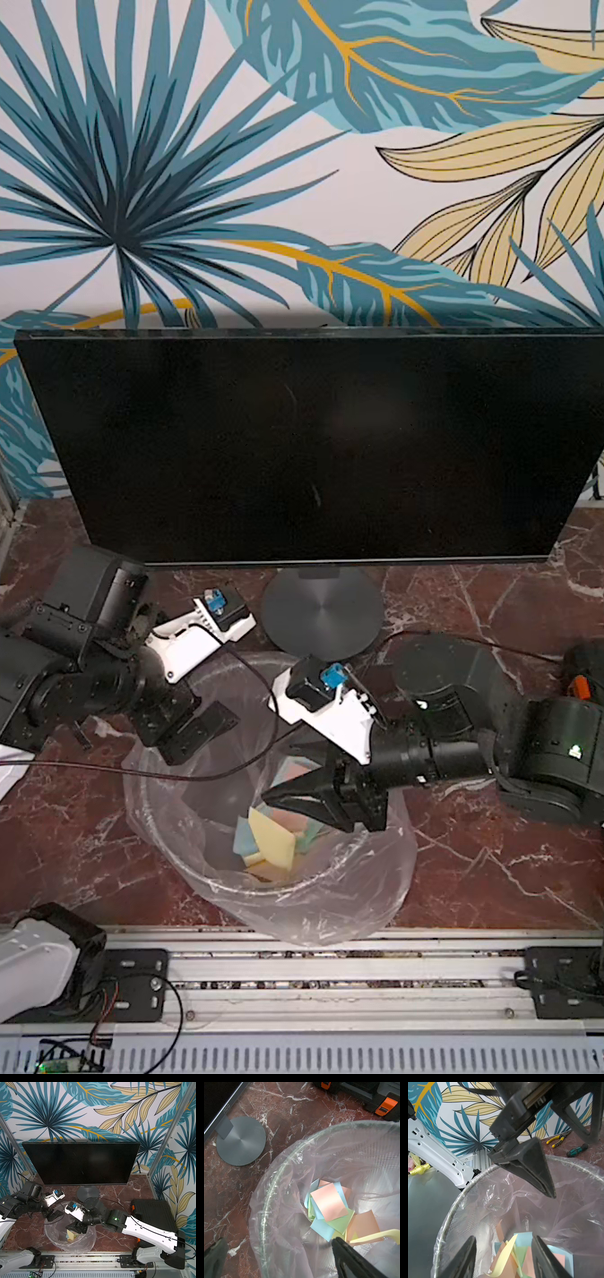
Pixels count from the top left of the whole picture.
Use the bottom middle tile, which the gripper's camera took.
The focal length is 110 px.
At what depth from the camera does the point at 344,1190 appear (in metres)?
0.284

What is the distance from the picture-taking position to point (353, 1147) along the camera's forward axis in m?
0.173

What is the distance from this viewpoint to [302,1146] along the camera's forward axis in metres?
0.128

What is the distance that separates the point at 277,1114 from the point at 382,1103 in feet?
1.217

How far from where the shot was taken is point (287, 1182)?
14.9 cm

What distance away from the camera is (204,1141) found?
21.0 centimetres

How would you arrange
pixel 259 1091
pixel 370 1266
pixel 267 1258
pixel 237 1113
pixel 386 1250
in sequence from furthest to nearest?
pixel 259 1091
pixel 237 1113
pixel 386 1250
pixel 267 1258
pixel 370 1266

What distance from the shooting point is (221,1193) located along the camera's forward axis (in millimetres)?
350

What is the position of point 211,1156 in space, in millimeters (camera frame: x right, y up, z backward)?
(-358, 87, -371)

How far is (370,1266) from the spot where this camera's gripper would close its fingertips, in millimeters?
62

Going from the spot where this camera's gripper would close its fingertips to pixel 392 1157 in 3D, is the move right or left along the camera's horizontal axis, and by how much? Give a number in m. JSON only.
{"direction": "right", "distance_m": 0.139}

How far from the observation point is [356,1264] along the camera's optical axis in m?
0.075

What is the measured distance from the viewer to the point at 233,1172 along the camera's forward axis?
0.372 meters

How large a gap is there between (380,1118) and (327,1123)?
0.196m

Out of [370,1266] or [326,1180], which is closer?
[370,1266]

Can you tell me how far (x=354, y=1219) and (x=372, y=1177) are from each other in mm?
92

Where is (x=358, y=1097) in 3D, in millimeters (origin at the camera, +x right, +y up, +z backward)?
(203, 286, -458)

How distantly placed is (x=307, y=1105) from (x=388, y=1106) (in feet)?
0.902

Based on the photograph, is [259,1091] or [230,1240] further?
[259,1091]

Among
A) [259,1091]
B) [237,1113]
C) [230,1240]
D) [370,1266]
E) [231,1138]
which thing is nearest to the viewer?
[370,1266]

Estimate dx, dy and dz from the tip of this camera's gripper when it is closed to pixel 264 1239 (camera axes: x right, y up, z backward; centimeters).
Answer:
(-1.8, -0.6, -1.2)

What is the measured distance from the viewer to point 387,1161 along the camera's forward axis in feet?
0.605

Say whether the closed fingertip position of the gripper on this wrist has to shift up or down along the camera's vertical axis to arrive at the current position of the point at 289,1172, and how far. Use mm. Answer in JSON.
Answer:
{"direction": "up", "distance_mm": 59}

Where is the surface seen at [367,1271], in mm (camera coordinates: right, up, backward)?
(35, -47, -70)

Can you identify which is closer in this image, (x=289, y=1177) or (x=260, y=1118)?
(x=289, y=1177)

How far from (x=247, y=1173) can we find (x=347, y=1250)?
381 millimetres

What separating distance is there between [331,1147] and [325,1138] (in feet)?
0.080
